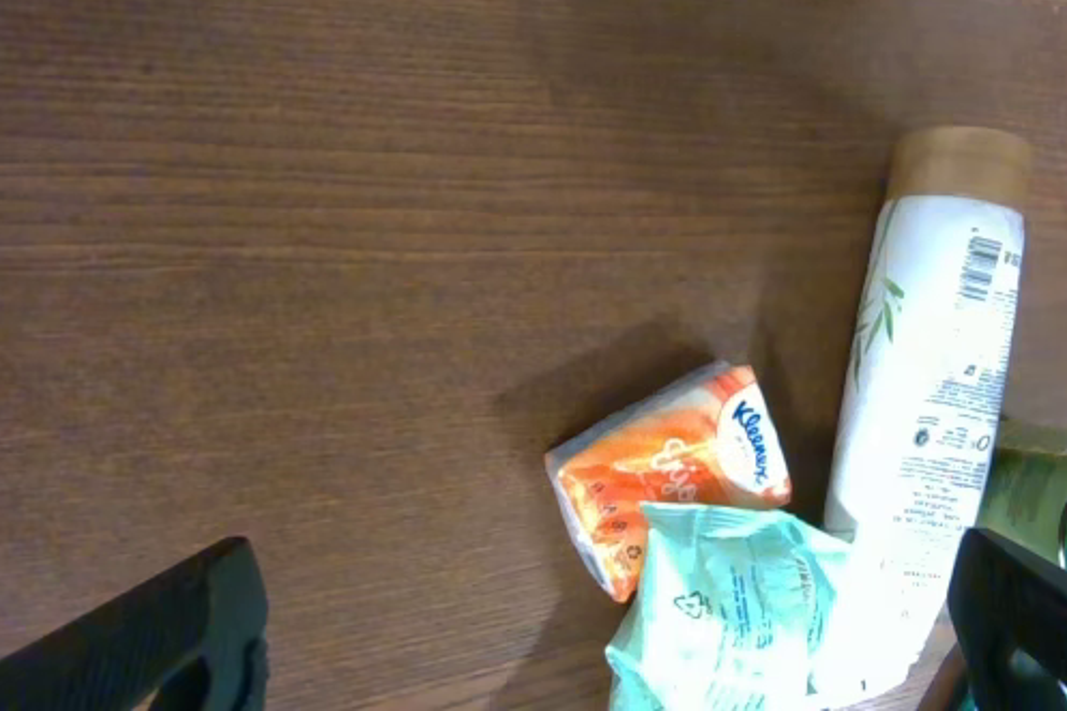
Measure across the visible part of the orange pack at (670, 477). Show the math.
Actual size: about 7.7 cm
Edge pixels: (571, 535), (770, 420)
Size in the image = sqrt((770 - 571)^2 + (535 - 420)^2) = 230 px
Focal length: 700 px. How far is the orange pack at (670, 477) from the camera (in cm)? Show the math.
Distance from the camera = focal length * actual size / size in the image = 700 * 7.7 / 230 = 23.4 cm
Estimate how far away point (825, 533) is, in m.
0.237
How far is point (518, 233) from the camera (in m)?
0.237
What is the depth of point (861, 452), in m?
0.247
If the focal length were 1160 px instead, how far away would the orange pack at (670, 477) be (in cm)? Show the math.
Distance from the camera = focal length * actual size / size in the image = 1160 * 7.7 / 230 = 38.8 cm
